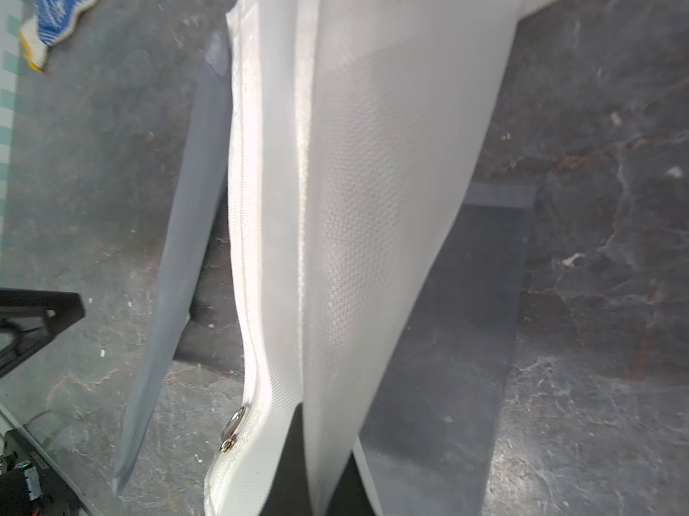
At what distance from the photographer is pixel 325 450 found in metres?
0.073

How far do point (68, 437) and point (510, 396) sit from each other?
46.9 cm

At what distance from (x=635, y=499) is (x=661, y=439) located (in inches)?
1.03

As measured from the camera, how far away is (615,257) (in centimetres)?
14.3

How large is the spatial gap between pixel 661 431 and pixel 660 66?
0.142 m

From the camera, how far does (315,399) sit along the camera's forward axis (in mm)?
80

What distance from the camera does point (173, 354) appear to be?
26.3cm

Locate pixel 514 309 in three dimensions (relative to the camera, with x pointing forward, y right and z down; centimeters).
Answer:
(15.7, 8.3, 2.4)

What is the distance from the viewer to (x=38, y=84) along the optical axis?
41.2 cm

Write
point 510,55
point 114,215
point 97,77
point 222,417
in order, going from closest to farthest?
point 510,55 < point 222,417 < point 114,215 < point 97,77

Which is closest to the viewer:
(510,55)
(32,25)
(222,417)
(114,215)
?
(510,55)

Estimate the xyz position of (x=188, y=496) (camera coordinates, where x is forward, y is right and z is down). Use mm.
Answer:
(248, -131, 187)

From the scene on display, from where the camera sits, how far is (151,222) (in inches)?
11.19

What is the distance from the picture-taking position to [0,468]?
1.248 feet

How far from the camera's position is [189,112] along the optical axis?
10.51 inches

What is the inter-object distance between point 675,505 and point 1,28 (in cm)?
93.5

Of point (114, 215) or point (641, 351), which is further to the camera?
point (114, 215)

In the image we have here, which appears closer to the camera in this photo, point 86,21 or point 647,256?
point 647,256

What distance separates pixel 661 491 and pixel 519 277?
0.092 m

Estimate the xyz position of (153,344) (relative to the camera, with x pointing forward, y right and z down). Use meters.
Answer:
(0.276, -0.181, 0.077)

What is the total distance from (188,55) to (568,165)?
1.008ft

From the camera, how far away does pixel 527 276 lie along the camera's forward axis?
0.511 feet

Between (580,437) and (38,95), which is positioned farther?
(38,95)
